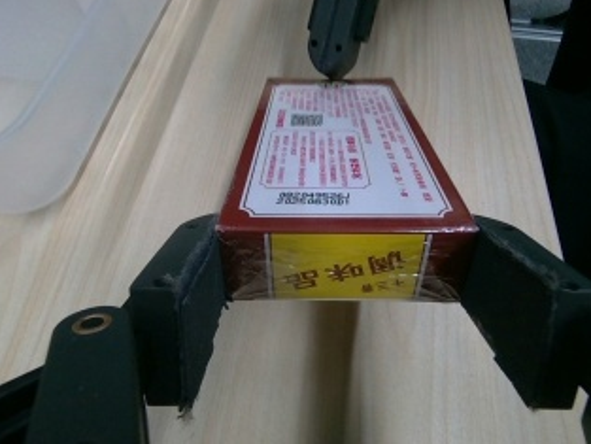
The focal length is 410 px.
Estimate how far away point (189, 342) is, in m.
0.071
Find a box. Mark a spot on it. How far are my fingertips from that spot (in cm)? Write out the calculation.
Where the fingertips would meet: at (342, 244), depth ~ 11.4 cm
Box: at (344, 225), depth ~ 8.6 cm
Forward = object depth - fingertip depth = 8.6 - 11.4 = -2.8 cm
Right of the fingertips ~ -0.2 cm
Down from the fingertips ~ -0.6 cm
Distance = sqrt(forward**2 + right**2 + down**2) = sqrt((-2.8)**2 + (-0.2)**2 + (-0.6)**2) = 2.9 cm
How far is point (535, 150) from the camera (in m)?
0.208
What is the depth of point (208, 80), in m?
0.227
